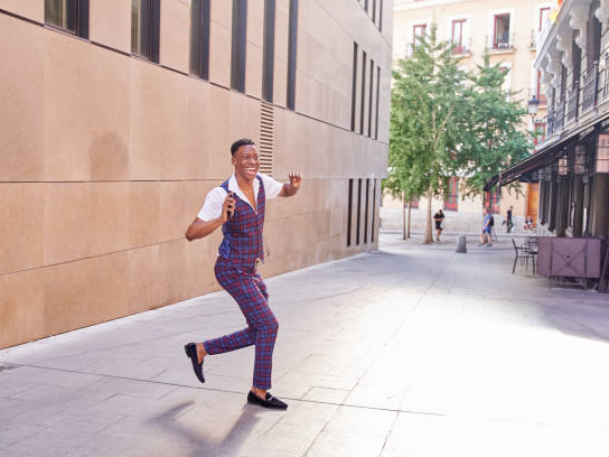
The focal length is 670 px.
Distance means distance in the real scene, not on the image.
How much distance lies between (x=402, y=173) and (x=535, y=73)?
18442 millimetres

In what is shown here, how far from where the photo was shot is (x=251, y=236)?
4590 millimetres

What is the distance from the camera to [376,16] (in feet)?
81.3

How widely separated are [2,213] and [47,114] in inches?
45.7

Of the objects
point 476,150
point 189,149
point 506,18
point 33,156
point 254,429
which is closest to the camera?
point 254,429

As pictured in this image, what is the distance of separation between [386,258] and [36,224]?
17146mm

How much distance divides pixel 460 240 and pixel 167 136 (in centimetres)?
2031

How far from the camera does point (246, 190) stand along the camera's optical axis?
15.3 feet

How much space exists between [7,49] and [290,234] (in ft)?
30.6

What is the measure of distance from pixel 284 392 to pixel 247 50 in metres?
8.21

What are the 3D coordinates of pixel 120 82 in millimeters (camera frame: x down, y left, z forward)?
(-1737, 2189, 7922)

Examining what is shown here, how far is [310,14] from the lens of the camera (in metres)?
16.0

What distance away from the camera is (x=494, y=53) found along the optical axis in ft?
157

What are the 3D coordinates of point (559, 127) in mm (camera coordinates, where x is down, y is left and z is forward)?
(-3646, -9166, 23953)

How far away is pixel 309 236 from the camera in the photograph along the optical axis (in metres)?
16.6

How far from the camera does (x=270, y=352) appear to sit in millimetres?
4653

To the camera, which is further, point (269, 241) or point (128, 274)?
point (269, 241)

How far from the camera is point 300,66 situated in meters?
15.4

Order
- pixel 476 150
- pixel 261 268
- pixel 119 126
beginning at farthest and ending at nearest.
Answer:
pixel 476 150
pixel 261 268
pixel 119 126

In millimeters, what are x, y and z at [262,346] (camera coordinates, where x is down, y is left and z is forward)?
(817, 290, 4610)

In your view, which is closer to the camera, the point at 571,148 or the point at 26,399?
the point at 26,399

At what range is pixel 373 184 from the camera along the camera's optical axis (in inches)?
995

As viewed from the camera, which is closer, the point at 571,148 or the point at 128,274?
the point at 128,274
